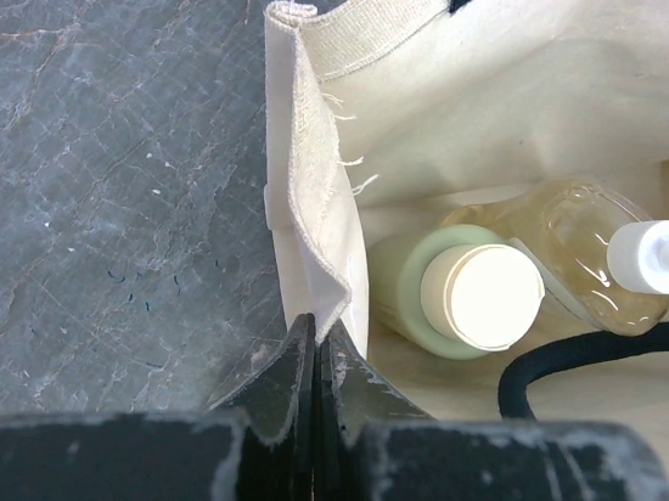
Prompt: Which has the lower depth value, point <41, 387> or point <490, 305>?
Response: point <490, 305>

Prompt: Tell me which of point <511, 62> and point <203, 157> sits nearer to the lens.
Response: point <511, 62>

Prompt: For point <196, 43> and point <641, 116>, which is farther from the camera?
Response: point <196, 43>

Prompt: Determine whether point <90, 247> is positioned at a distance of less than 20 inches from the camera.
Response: yes

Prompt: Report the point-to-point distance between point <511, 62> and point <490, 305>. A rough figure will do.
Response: about 5 inches

